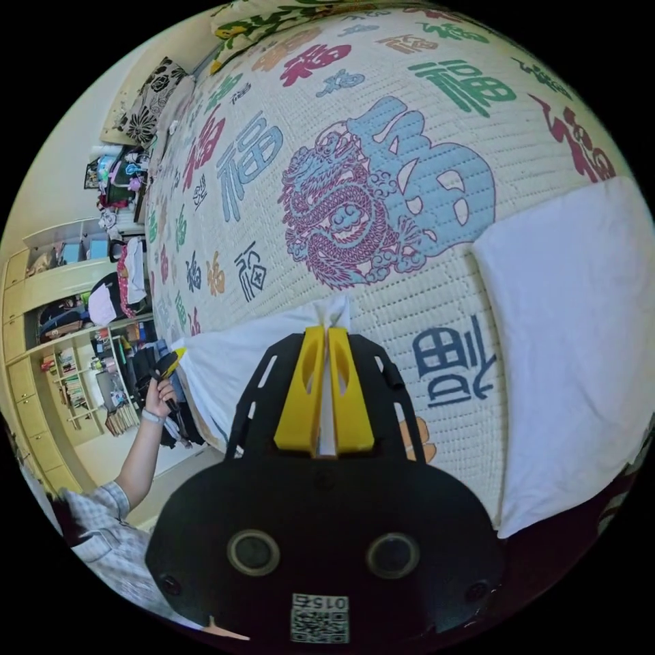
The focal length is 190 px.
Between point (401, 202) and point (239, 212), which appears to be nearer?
point (401, 202)

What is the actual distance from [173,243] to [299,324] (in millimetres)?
424

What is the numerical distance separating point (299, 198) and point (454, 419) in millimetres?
212

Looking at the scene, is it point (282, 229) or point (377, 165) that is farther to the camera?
point (282, 229)

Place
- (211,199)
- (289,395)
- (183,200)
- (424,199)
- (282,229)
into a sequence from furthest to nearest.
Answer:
(183,200)
(211,199)
(282,229)
(424,199)
(289,395)

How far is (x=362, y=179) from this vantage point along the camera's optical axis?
110mm

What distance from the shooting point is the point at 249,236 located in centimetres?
18.1

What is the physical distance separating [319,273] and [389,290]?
56 mm

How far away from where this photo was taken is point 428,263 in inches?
4.14

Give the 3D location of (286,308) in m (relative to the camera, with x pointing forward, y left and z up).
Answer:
(0.174, 0.037, 0.020)

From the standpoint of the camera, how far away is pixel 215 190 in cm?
20.4

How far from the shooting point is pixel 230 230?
0.20m

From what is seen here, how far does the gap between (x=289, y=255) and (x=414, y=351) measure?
4.98 inches

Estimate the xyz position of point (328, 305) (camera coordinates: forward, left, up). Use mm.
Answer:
(145, -1, 19)

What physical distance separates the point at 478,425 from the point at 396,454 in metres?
0.11

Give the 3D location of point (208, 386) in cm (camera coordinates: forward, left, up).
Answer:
(33.6, 24.0, -11.3)

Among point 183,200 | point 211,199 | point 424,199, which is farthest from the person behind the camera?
point 183,200

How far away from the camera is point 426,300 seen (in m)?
0.11

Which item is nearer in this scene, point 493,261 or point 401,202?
point 493,261

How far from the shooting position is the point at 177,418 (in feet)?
1.85

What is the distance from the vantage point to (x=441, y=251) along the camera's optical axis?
100mm

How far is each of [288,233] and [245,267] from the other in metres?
0.07

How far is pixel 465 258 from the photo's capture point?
9.3 centimetres
